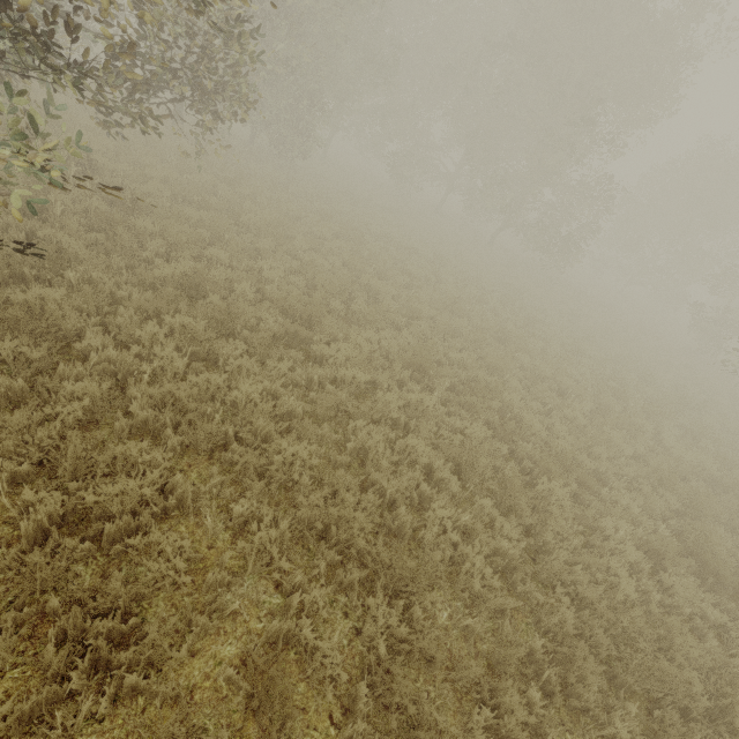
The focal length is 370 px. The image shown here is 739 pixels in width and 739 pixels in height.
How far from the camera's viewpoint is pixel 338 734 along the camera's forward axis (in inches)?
121

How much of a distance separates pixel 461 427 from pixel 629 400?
7674mm

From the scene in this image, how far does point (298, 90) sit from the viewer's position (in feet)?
54.8

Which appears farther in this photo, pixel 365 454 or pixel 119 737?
pixel 365 454

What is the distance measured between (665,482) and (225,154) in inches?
796

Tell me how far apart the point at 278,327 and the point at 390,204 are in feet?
68.4

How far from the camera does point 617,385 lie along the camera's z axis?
11.6 meters

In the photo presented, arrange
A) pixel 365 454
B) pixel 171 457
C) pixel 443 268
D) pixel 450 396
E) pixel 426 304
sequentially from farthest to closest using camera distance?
pixel 443 268
pixel 426 304
pixel 450 396
pixel 365 454
pixel 171 457

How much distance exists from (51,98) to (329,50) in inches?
728

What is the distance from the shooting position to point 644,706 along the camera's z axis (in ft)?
14.0

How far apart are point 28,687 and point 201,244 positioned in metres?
8.32

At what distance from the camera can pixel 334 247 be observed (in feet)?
39.3

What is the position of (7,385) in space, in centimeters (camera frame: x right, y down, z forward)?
(-406, 17, 414)

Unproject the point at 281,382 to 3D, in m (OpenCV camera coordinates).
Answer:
(-1.41, 0.21, 5.91)

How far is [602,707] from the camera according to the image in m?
4.09

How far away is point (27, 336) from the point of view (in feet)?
15.0

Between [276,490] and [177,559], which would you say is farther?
[276,490]

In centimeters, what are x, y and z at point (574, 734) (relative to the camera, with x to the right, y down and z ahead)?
(209, 372, 376)

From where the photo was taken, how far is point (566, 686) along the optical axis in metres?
4.12

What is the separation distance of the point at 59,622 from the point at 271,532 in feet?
5.39

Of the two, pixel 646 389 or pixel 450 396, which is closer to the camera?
pixel 450 396

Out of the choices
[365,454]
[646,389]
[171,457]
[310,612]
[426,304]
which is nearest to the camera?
[310,612]

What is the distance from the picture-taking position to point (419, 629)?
3.83m
